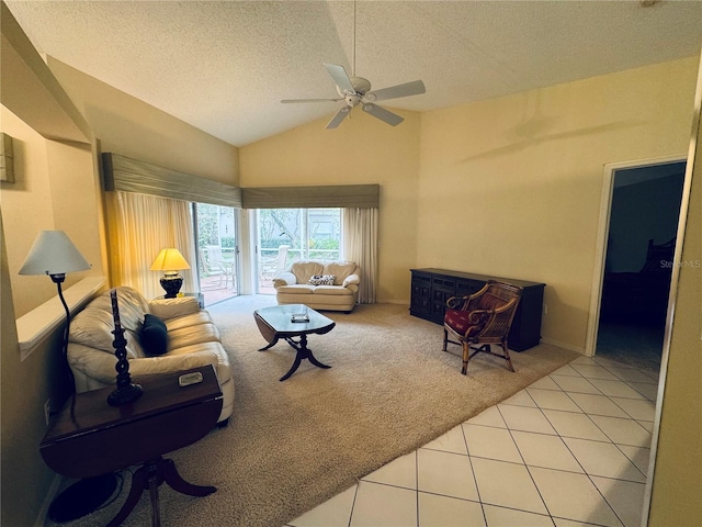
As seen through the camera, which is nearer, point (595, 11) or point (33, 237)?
point (595, 11)

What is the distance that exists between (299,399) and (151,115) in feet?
12.9

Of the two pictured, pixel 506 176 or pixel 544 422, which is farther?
pixel 506 176

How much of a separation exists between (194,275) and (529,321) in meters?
4.67

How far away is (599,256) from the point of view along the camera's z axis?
312cm

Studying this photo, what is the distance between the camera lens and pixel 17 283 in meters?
2.69

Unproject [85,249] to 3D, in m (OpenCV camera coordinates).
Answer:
(-2.71, -0.14, 2.95)

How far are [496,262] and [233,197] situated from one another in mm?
4550

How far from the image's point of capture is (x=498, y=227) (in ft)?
13.2

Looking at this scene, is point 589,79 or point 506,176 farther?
point 506,176

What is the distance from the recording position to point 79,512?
1.41 m

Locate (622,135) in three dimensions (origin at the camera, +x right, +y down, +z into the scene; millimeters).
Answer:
(2737, -1288, 2916)

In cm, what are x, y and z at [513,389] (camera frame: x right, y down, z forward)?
(144, 111, 255)

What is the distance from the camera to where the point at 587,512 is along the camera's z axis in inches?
57.1

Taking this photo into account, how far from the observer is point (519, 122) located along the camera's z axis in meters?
3.73

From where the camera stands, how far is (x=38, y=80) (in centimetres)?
168

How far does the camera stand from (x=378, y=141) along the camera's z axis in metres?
5.18

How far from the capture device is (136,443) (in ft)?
4.21

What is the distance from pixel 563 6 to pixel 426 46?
1173 mm

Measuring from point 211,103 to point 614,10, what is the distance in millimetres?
4243

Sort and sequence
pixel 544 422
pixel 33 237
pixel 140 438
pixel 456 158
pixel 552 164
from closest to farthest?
1. pixel 140 438
2. pixel 544 422
3. pixel 33 237
4. pixel 552 164
5. pixel 456 158

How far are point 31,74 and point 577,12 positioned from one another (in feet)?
12.2

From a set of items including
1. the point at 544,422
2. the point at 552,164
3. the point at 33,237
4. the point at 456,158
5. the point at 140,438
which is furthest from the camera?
the point at 456,158
